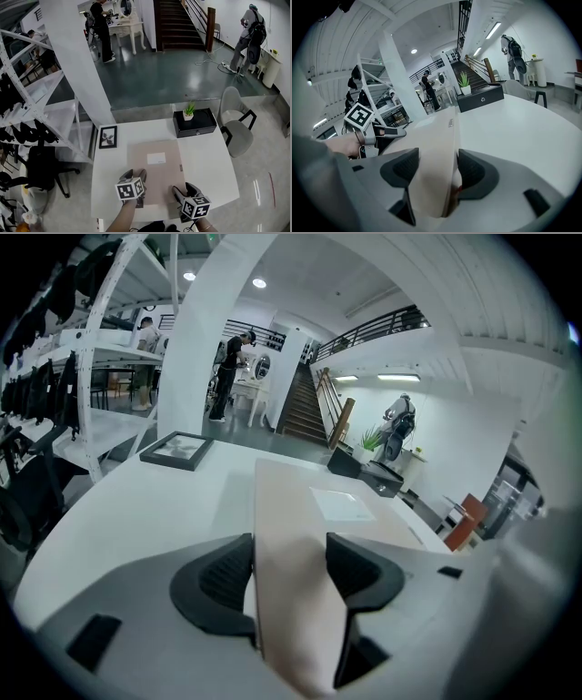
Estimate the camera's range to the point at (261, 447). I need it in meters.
About 2.15 metres from the camera.

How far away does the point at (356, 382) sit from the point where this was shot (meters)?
4.39 metres or so.

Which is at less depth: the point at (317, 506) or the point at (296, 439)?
The point at (317, 506) is closer.

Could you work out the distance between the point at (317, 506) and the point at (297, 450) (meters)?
About 2.46 metres, straight-line.

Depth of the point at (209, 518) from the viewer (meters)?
About 0.16 metres from the camera.

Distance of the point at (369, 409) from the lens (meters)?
3.85 metres.

